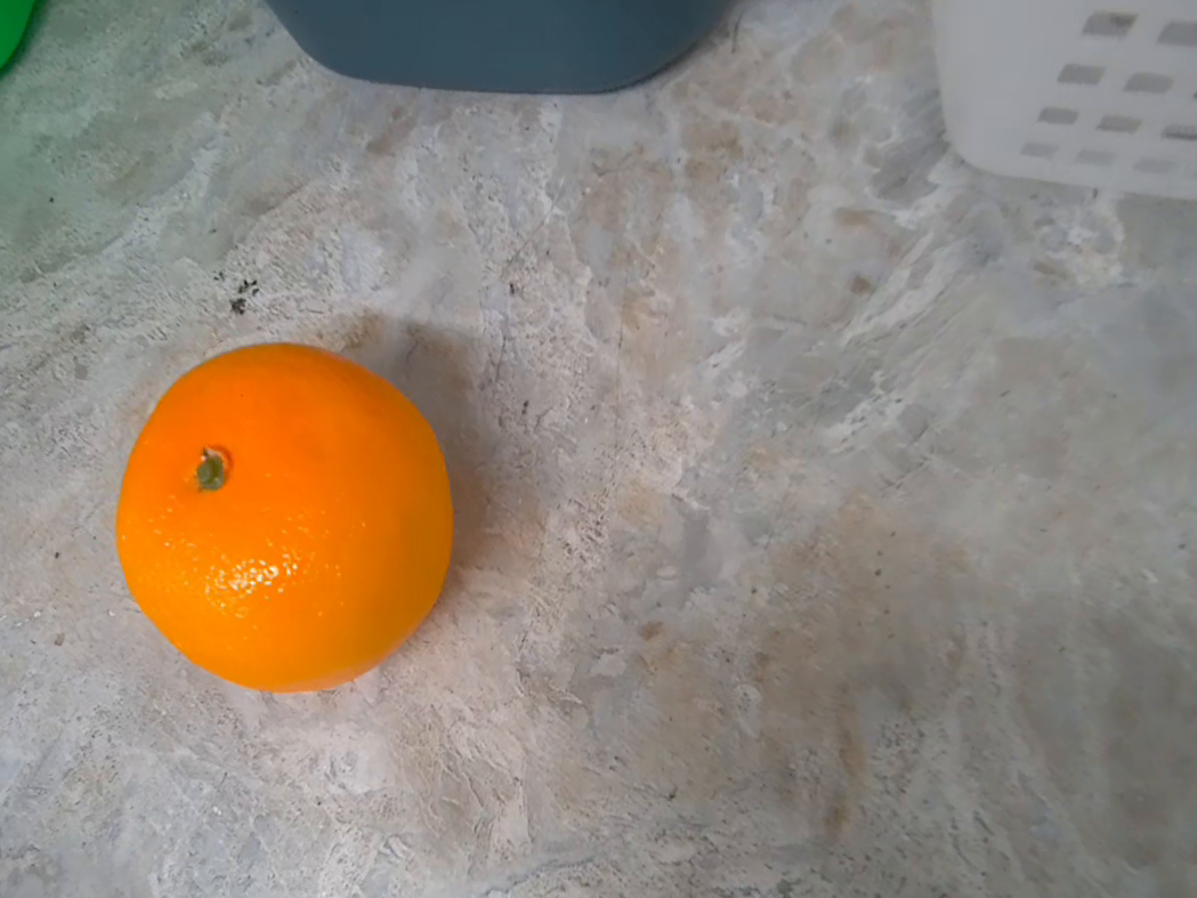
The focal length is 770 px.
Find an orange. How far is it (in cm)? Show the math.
Location: (289, 492)
Edge pixels: (135, 443), (437, 595)
Apparent span = √((437 − 135)² + (595 − 443)²) = 338 px
Physical span ≈ 7.5 cm
Distance from the camera = focal length × physical span ÷ apparent span = 770 × 7.5 ÷ 338 = 17.1 cm
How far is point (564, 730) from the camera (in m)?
0.19
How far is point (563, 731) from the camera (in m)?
0.19
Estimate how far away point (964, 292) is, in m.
0.18
